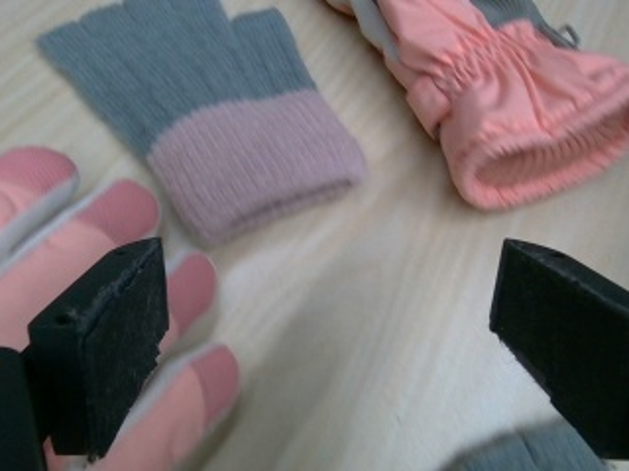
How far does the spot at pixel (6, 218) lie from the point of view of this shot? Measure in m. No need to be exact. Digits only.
0.12
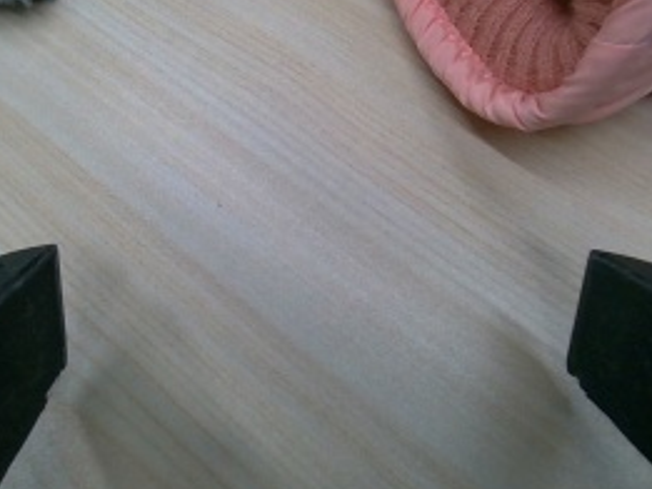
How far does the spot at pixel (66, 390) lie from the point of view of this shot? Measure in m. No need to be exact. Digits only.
0.10
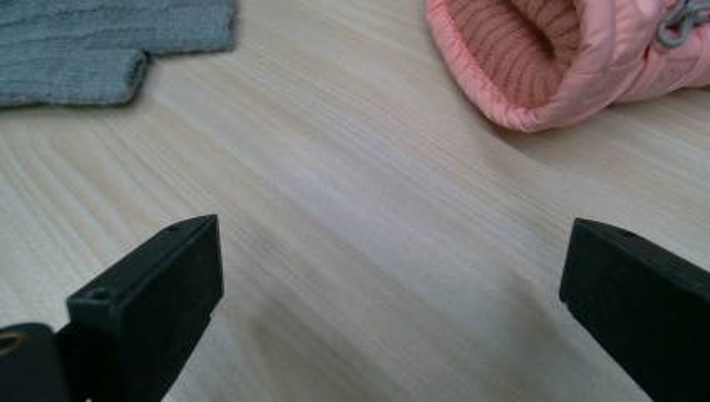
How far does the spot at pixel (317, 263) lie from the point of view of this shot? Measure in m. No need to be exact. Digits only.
0.11
